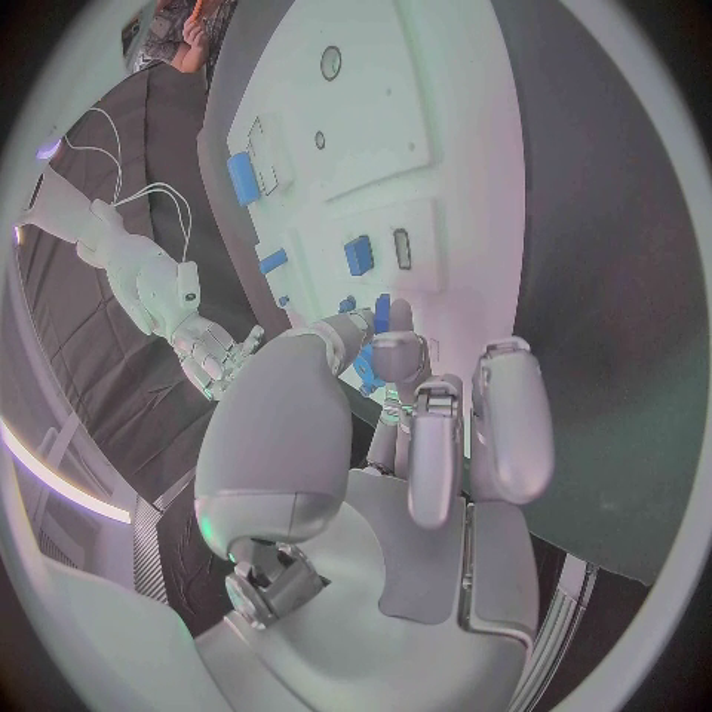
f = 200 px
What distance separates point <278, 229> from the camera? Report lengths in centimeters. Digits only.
25.4
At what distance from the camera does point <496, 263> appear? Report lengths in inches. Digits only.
3.8
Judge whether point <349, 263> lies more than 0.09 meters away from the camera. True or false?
true
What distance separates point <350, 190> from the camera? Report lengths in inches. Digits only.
5.3
